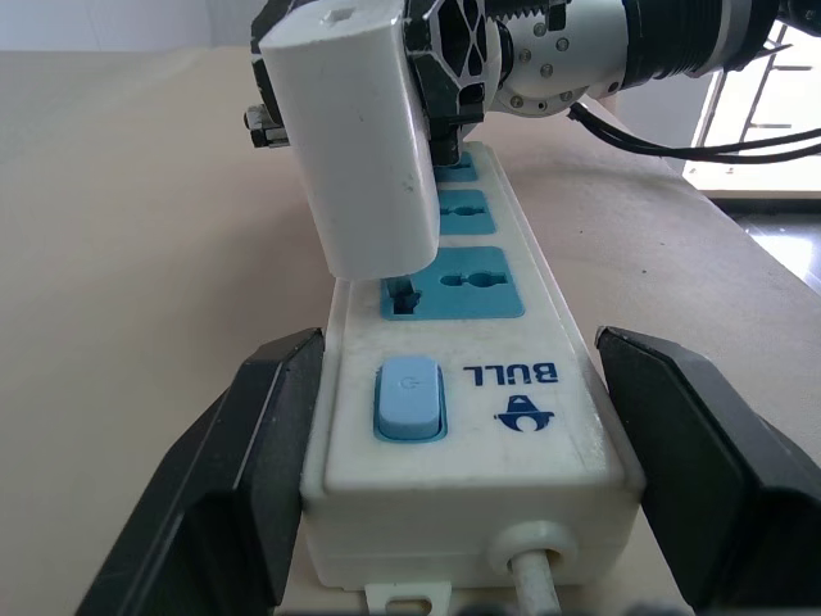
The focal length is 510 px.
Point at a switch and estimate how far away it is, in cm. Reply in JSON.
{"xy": [407, 399], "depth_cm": 9.2}
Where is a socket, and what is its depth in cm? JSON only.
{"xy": [450, 286], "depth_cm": 13.2}
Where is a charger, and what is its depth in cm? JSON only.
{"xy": [367, 141], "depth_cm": 8.8}
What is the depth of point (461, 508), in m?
0.09
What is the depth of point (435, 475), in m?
0.08
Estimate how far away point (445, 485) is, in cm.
8.2
